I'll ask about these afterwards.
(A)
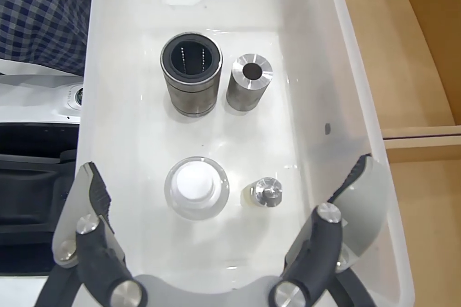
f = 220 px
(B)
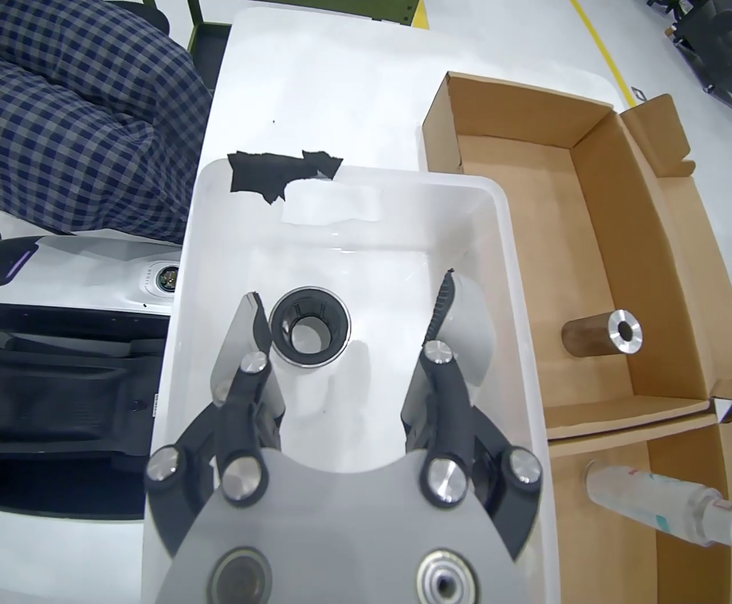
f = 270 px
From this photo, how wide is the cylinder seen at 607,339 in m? 0.038 meters
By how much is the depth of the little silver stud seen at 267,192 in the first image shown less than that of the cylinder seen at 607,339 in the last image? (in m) 0.046 meters
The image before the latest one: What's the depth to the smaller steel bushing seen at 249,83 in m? 0.198 meters
